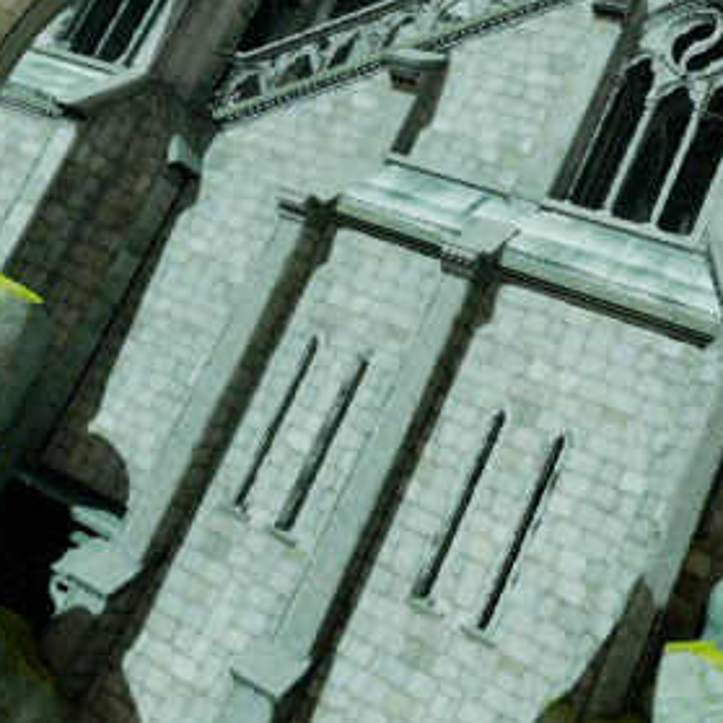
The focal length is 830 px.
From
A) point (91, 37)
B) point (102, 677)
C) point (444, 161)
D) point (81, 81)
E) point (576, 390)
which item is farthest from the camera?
point (91, 37)

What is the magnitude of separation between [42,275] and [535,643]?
11157 mm

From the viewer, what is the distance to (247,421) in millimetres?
13858

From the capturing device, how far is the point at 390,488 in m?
12.2

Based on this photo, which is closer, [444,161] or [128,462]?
[444,161]

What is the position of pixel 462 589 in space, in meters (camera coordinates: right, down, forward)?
(1.47, 3.18, 11.58)

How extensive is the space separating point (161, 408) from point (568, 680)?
8813mm

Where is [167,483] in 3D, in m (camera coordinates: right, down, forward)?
(-2.81, 1.84, 13.50)

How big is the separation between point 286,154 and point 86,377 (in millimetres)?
5611

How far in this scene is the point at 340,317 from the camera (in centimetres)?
1363

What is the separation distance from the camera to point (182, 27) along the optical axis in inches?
672

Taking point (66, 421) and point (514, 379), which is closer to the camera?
point (514, 379)

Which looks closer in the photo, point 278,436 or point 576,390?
point 576,390

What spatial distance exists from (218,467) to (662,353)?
7.15 meters

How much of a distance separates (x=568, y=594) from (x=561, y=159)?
22.8ft

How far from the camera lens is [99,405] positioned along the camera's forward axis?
1654 cm

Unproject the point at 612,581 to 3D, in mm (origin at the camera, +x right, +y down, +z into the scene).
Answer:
(3338, 2916, 10578)

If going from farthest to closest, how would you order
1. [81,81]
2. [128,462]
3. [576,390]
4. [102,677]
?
[81,81], [128,462], [102,677], [576,390]

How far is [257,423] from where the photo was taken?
13753 millimetres

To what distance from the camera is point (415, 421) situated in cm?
1213

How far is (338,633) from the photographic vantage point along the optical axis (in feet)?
40.1

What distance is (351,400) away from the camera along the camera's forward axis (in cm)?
1344

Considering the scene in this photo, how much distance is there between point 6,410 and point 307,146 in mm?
6831
